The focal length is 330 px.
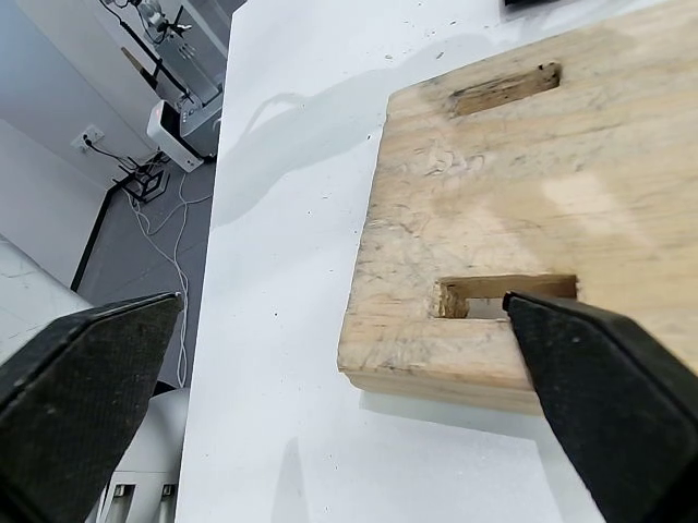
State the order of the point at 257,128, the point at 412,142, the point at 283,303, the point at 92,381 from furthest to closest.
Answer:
the point at 257,128 > the point at 283,303 > the point at 412,142 > the point at 92,381

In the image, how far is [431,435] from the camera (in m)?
0.122

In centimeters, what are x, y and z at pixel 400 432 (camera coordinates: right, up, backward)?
(2.1, -5.8, -12.9)

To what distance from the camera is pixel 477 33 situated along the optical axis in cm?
21.2

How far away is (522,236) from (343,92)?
22.0 cm

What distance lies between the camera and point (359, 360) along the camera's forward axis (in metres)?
0.112

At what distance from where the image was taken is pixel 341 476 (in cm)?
13.3

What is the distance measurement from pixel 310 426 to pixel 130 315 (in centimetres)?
10.0

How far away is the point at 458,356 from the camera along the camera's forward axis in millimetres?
96

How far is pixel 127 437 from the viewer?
0.245ft

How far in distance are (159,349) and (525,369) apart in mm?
97

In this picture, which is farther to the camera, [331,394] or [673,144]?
[331,394]

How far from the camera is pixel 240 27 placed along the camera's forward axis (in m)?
0.486

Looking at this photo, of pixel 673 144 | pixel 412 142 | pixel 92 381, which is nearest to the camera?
pixel 92 381

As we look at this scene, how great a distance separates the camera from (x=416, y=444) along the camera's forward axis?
0.406 ft

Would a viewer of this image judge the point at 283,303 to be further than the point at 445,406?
Yes

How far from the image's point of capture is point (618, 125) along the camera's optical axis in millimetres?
103

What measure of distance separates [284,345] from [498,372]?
118mm

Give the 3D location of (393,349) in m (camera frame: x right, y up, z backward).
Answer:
(0.015, -0.022, -0.107)

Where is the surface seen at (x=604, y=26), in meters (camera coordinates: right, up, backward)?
(0.097, 0.096, -0.122)

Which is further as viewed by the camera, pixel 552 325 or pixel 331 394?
pixel 331 394

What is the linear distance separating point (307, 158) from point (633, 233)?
0.683 ft

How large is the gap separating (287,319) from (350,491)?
0.091 metres
